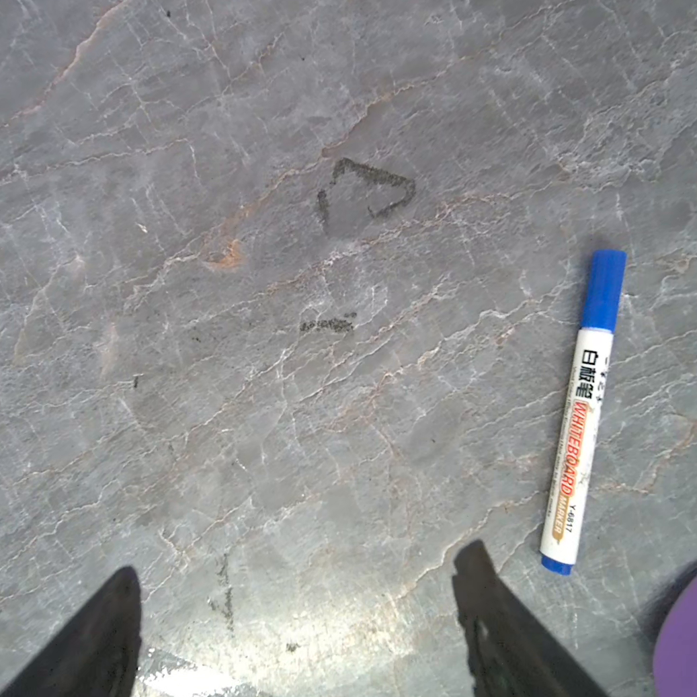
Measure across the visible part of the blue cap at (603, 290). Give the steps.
True size ≈ 3.4 cm
Opposite edges: (597, 328), (610, 250)
Size in pixels = √((610 - 597)² + (328 - 250)²) = 79 px
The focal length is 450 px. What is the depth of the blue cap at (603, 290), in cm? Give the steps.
Distance = focal length · true size / size in pixels = 450 · 3.4 / 79 = 19.4 cm
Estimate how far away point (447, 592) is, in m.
0.214
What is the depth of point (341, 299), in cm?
22.4
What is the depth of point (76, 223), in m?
0.239
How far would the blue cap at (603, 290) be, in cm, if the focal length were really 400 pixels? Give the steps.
Distance = focal length · true size / size in pixels = 400 · 3.4 / 79 = 17.2 cm
